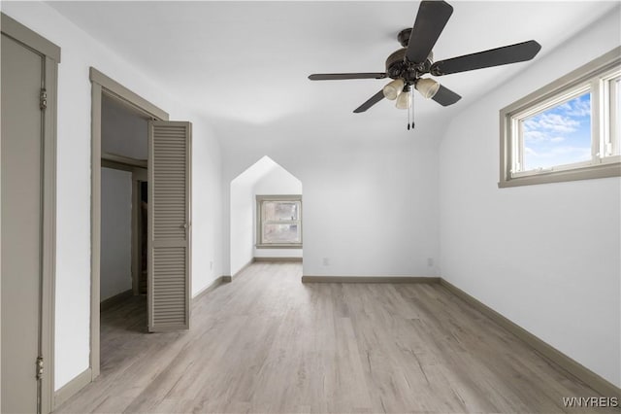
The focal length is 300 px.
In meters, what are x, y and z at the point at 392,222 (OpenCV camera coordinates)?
(1.35, 0.25, 4.85)

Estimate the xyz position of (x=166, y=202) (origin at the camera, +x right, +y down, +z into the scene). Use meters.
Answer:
(-1.42, -0.04, 2.91)

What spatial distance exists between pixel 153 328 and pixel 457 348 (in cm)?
280

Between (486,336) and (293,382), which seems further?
(486,336)

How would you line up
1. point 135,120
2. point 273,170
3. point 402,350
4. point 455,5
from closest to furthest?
point 455,5 < point 402,350 < point 135,120 < point 273,170

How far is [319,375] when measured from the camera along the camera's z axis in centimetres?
214

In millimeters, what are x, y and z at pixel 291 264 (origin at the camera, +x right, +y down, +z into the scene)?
(-411, 1254, 6422)

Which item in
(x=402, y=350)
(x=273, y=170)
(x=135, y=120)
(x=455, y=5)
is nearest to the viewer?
(x=455, y=5)

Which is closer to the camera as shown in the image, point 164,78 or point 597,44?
point 597,44

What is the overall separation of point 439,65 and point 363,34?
616 mm

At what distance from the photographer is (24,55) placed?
1643 mm

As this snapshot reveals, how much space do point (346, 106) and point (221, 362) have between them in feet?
9.68

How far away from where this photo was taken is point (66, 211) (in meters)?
1.92

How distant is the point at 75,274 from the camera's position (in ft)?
6.50

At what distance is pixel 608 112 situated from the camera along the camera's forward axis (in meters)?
2.04

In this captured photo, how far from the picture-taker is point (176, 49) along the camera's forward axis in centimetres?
230

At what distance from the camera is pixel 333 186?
4.90 meters

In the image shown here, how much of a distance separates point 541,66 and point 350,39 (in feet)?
5.65

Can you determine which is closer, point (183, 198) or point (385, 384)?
point (385, 384)

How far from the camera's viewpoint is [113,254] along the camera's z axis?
3775mm

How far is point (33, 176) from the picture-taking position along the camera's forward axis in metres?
1.69

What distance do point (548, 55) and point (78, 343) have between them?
417 centimetres

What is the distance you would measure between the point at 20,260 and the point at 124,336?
152 centimetres
